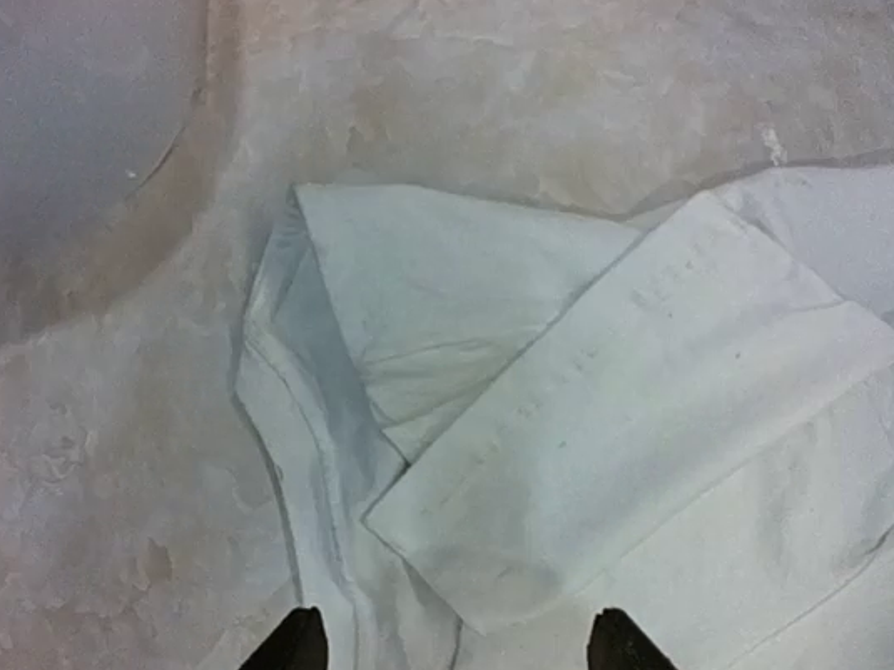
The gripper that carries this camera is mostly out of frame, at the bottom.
[request] What is the projected distance from the fingertips to the white cloth seen at (680, 428) along the approach direction?
a: 221 millimetres
b: 110 millimetres
[reply] b
[request] By how much, and which way, is the white cloth seen at (680, 428) off to the side of the gripper?
a: 85 millimetres to the right
b: 85 millimetres to the left
[reply] a
